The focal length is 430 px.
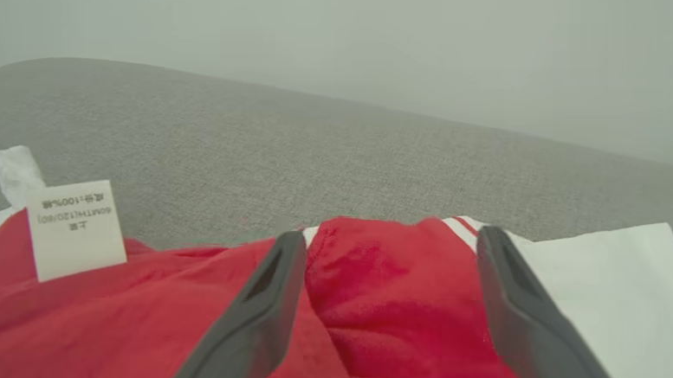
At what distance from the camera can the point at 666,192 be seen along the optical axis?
252 millimetres

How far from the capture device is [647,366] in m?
0.16

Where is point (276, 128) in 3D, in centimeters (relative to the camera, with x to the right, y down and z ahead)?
(-4.8, -4.9, 35.9)

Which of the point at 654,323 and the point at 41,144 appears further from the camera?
the point at 41,144

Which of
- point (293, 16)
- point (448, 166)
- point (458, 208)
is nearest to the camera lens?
point (458, 208)

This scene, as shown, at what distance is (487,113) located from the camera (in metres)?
0.50

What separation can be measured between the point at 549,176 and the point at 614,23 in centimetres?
22.7

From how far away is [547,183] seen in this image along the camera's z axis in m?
0.27

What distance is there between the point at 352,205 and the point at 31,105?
36.6 cm

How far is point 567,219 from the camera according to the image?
23.7 cm

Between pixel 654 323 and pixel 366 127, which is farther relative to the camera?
pixel 366 127

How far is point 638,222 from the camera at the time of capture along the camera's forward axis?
9.07 inches

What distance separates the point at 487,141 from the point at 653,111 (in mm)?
228

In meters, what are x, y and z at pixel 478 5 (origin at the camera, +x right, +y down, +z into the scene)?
(0.151, -0.197, 0.449)

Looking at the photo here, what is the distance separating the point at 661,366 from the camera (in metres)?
0.16

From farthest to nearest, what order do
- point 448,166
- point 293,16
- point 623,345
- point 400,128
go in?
point 293,16
point 400,128
point 448,166
point 623,345

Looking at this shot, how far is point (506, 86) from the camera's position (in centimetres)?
47.5

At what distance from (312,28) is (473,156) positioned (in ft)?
1.17

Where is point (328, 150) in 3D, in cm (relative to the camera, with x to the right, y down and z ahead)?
(-0.6, -2.8, 32.2)

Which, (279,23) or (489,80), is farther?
(279,23)

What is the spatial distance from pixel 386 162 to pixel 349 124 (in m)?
0.07

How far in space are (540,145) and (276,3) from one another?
0.42m

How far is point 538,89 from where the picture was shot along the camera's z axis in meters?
0.46
